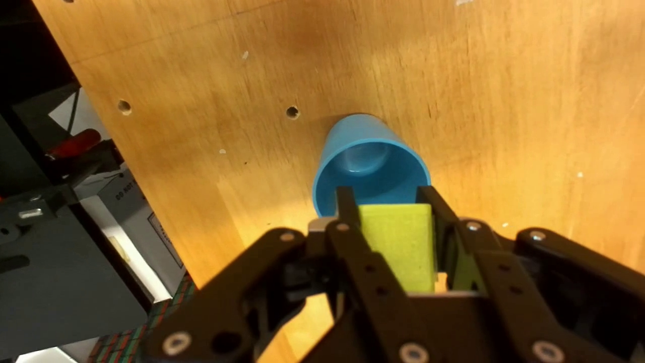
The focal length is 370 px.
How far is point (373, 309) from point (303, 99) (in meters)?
0.261

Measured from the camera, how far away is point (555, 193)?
0.365 meters

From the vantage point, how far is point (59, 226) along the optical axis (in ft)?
1.495

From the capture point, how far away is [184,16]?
288 mm

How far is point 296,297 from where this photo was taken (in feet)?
0.391

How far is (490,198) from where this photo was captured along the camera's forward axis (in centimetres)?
36.6

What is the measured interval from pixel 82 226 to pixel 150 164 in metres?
0.192

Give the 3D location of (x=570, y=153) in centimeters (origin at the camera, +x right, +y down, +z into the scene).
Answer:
(23.1, -2.7, 34.6)

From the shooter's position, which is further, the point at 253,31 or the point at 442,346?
the point at 253,31

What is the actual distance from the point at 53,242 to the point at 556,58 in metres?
0.586

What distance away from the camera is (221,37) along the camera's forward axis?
0.295 metres

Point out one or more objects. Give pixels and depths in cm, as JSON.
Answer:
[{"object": "block", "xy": [397, 245], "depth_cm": 14.4}]

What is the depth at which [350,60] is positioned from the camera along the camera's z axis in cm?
30.5

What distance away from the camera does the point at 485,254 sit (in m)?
0.102

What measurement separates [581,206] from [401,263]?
32.5 centimetres

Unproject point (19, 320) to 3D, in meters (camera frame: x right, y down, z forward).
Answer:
(-0.436, 0.197, 0.530)

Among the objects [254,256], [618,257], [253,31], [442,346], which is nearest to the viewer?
[442,346]
